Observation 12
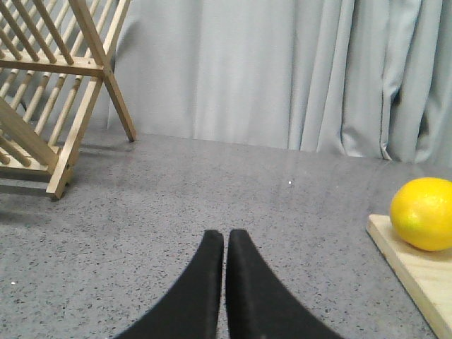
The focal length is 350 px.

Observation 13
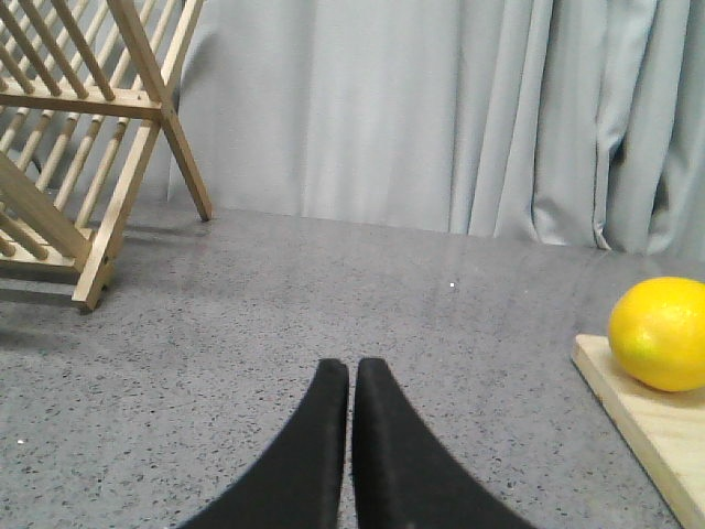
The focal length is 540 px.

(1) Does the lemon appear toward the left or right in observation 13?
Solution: Right.
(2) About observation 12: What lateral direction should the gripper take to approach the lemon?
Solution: Right.
